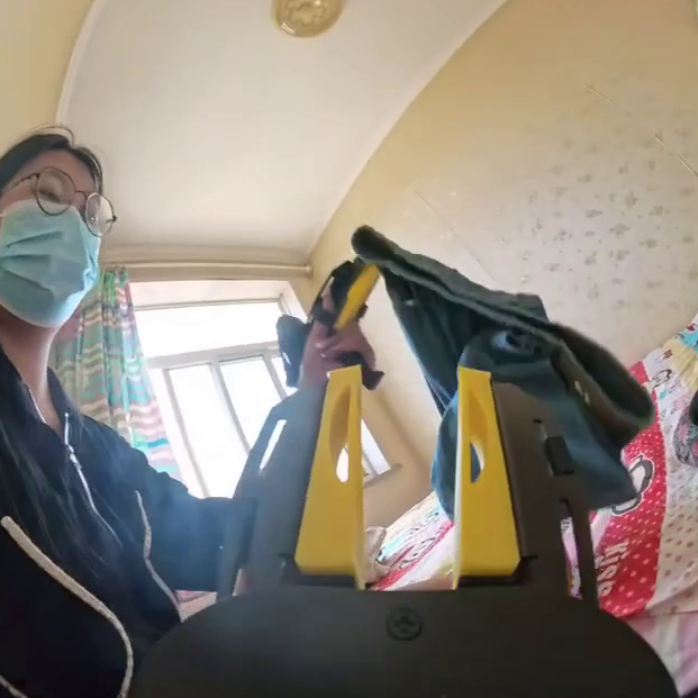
Prompt: I'd like to know the distance between point (426, 174) and point (238, 238). (in feet)
Response: 5.8ft

Prompt: what depth is point (241, 246) at
(in feet)
Response: 9.7ft

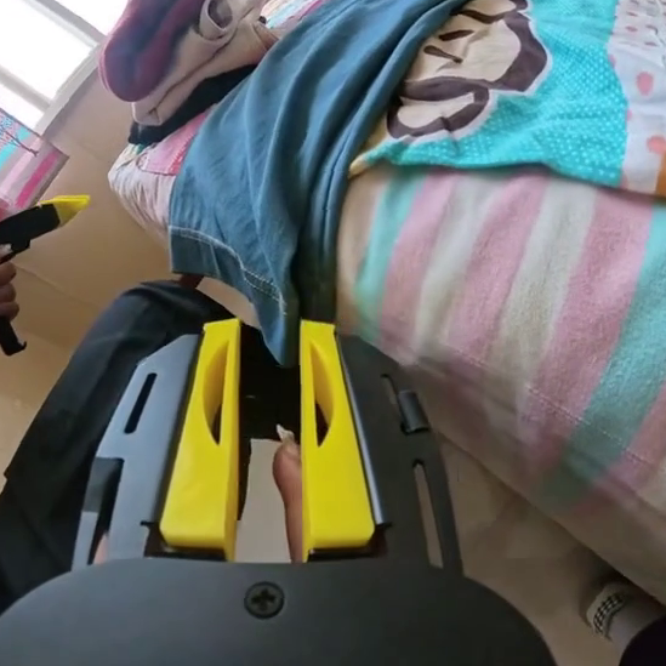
Prompt: I'd like to know the distance between point (386, 462) and point (410, 331). (in feet)
Response: 0.3ft

Prompt: what depth is point (534, 444) at
(in feet)
Response: 0.4ft

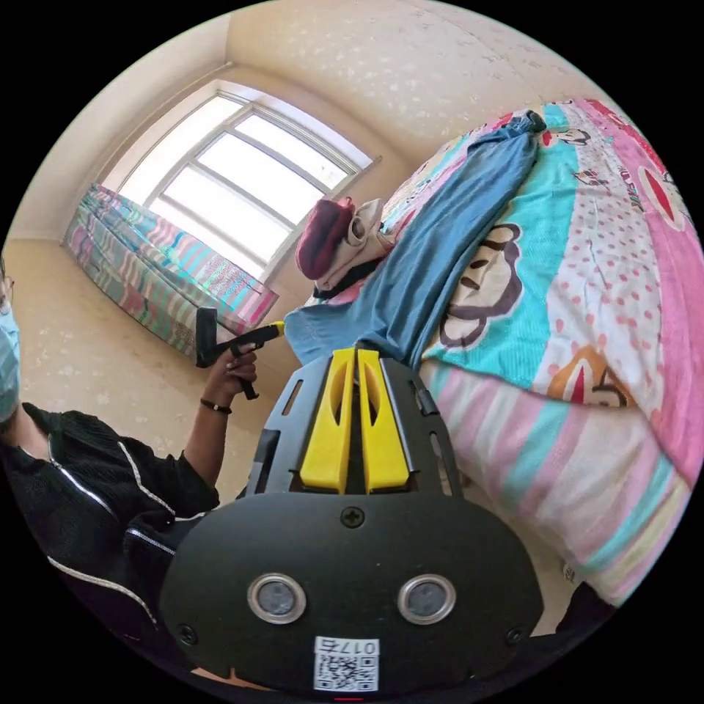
Prompt: I'd like to know the distance between point (485, 465) and point (185, 426). (in feet)
Response: 3.9ft

Prompt: what depth is point (485, 465) at
(in feet)
Response: 0.5ft

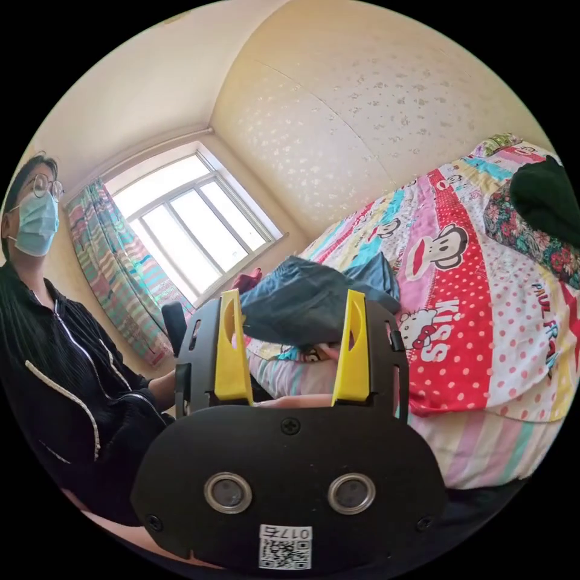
Prompt: I'd like to know the distance between point (207, 165) and point (380, 202). (in feet)
Response: 8.5ft

Prompt: what depth is point (185, 295) at
(in feet)
Response: 5.7ft

